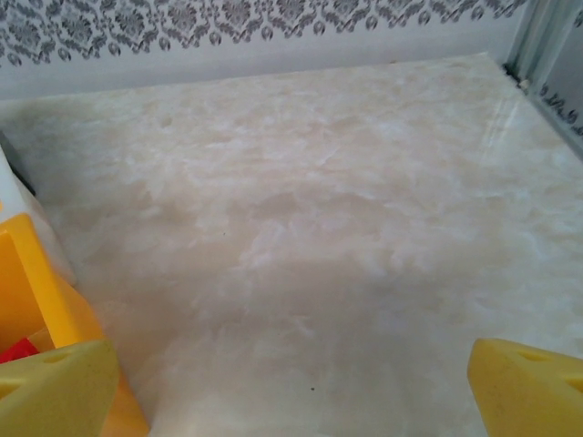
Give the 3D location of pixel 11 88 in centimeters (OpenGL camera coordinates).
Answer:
(-34.6, 16.5, -43.7)

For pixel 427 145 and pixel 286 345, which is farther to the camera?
pixel 427 145

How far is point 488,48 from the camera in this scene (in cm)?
43.2

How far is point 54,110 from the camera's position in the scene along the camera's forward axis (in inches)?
16.37

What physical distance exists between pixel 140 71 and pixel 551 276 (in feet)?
1.512

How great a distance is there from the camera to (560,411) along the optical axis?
64 mm

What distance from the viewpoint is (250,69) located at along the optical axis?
43.9 centimetres

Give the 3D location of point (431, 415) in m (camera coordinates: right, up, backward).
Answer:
(0.072, -0.099, -0.182)

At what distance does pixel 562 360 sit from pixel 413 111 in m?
0.322

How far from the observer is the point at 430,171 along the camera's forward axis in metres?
0.300

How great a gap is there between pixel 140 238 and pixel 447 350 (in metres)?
0.226

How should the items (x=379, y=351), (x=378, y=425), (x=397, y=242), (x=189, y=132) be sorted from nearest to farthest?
(x=378, y=425)
(x=379, y=351)
(x=397, y=242)
(x=189, y=132)

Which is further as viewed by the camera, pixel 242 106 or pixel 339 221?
pixel 242 106

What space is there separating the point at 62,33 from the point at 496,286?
1.617 feet

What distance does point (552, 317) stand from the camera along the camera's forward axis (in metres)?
0.210

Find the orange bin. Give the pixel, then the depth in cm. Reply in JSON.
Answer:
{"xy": [36, 282], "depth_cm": 15.9}

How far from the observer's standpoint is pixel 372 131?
34.2 cm

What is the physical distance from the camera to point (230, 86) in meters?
0.418
